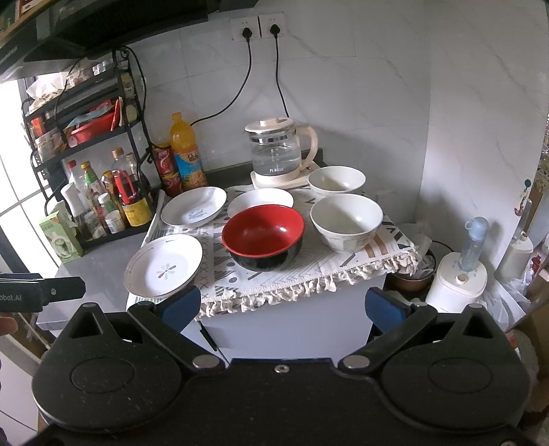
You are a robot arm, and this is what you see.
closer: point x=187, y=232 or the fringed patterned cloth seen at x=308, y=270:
the fringed patterned cloth seen at x=308, y=270
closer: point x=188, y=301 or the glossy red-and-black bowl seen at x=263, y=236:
point x=188, y=301
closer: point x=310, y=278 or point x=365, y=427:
point x=365, y=427
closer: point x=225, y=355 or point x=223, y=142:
point x=225, y=355
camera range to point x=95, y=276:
0.556 m
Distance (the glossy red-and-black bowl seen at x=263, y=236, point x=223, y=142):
0.436 m
